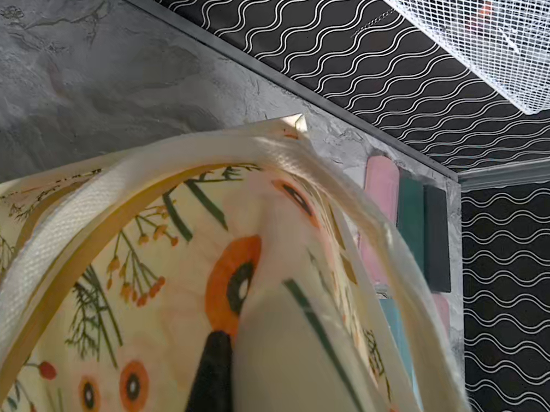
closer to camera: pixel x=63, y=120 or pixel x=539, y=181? Pixel x=63, y=120.
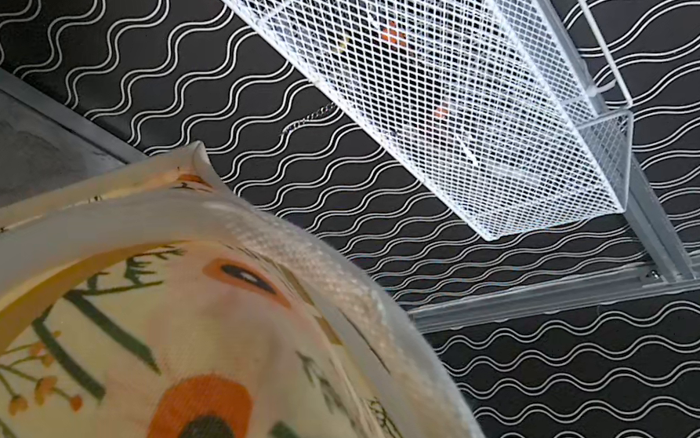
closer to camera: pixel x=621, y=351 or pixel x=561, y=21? Pixel x=561, y=21.
